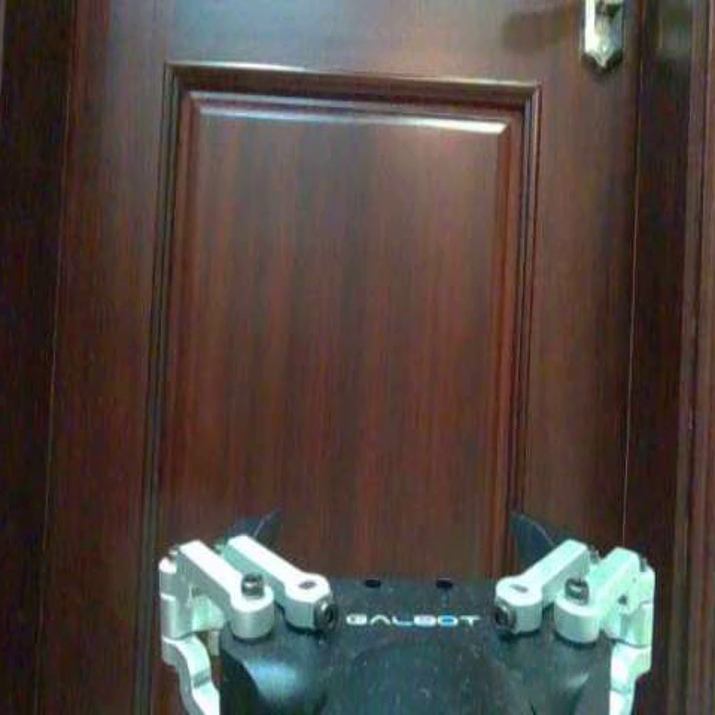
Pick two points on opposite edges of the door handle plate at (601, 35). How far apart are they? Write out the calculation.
Actual size ≈ 4.7 cm
Edges: (581, 35), (623, 35)
Size in the image = 623 - 581 = 42 px
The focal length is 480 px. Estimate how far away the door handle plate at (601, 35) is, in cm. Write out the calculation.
Distance = focal length * actual size / size in the image = 480 * 4.7 / 42 = 53.7 cm
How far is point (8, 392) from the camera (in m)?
0.484
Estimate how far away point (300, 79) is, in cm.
56.4
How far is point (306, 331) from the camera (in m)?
0.557
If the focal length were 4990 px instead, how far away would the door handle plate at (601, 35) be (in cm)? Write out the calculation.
Distance = focal length * actual size / size in the image = 4990 * 4.7 / 42 = 558.4 cm
